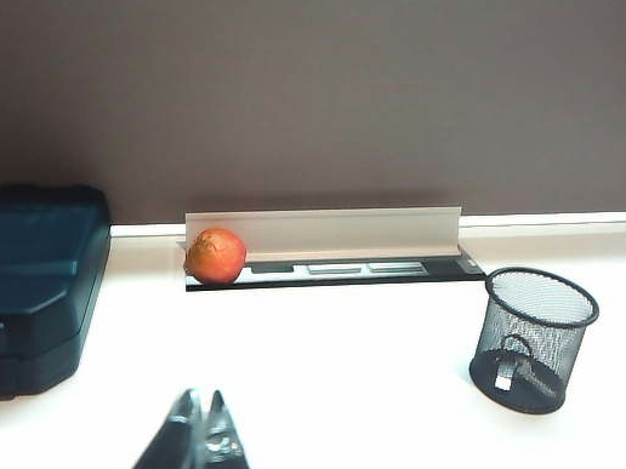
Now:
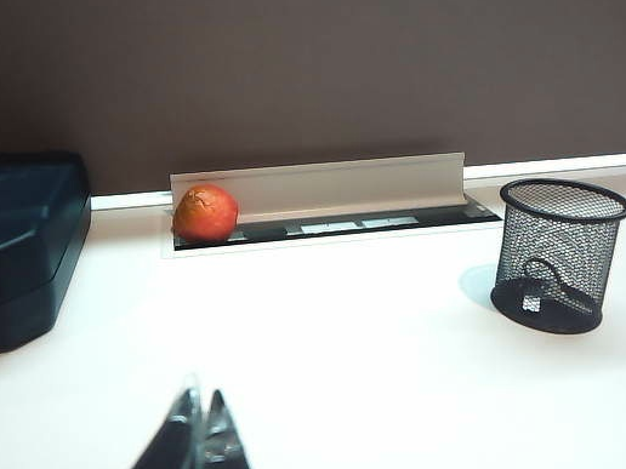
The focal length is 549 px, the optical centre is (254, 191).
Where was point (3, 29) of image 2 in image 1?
[38, 74]
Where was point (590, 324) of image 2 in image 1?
[553, 405]
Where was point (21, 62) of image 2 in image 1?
[54, 104]
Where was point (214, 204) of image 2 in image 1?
[224, 249]
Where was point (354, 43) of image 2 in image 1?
[367, 100]
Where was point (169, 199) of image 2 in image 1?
[183, 231]
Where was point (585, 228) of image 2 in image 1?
[555, 331]
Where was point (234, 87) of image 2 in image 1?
[251, 135]
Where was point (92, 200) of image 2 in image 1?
[112, 228]
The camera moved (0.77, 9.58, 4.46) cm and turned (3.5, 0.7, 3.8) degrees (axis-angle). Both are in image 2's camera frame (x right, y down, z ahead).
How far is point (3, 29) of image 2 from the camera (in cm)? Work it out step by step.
Match in image 1: (38, 74)
Lens distortion: small
Without the rotation = (38, 74) rotated by (-3.5, -0.7, -3.8) degrees = (26, 123)
Disparity in y = 123 - 29 = 94 px
Pixels from centre = 123 - 191 = -68 px
Depth = (focal length * move down - pixels from centre * move ahead) / disparity = (549 * 9.58 - (-68) * 4.46) / 94 = (5259.42 - (-303.28)) / 94 = 5562.7 / 94 = 59.2 cm
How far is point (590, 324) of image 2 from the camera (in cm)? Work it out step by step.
Match in image 1: (553, 405)
Lens distortion: small
Without the rotation = (553, 405) rotated by (-3.5, -0.7, -3.8) degrees = (567, 422)
Disparity in y = 422 - 324 = 98 px
Pixels from centre = 422 - 191 = 231 px
Depth = (focal length * move down - pixels from centre * move ahead) / disparity = (549 * 9.58 - 231 * 4.46) / 98 = (5259.42 - 1030.26) / 98 = 4229.16 / 98 = 43.2 cm
